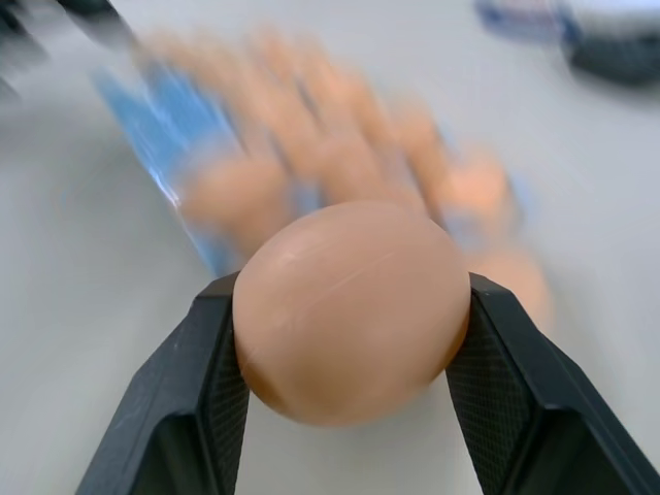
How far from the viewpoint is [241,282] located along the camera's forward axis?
0.249 feet

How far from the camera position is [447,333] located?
0.072 metres

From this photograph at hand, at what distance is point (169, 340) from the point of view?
6.6 centimetres

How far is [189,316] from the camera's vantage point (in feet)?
0.233

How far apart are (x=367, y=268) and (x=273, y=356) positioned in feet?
0.070

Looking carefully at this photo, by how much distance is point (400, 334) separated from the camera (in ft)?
0.222

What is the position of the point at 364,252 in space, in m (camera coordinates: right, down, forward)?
(0.007, 0.001, 0.072)

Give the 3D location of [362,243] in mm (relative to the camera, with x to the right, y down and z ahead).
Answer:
(7, -1, 73)

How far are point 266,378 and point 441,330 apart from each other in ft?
0.103

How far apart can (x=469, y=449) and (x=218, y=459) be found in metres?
0.045

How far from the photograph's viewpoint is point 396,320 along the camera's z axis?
0.068 metres

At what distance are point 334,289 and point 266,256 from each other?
0.016 meters

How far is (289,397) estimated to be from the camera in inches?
2.65

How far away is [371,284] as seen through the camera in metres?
0.069

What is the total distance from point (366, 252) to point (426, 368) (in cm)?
2.3

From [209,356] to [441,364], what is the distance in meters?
0.041

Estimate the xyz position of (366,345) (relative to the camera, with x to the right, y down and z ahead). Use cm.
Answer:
(0.7, 1.6, 6.6)

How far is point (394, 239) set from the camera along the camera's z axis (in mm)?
74
